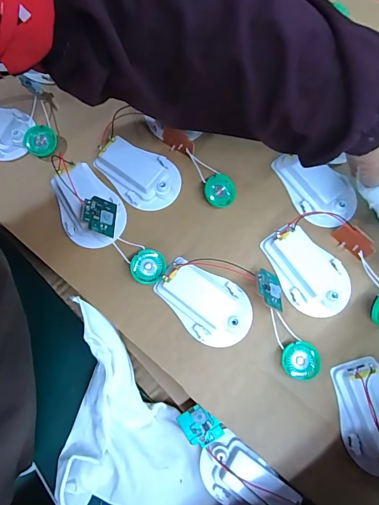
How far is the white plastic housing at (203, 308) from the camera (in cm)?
28.9
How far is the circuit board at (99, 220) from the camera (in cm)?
30.0
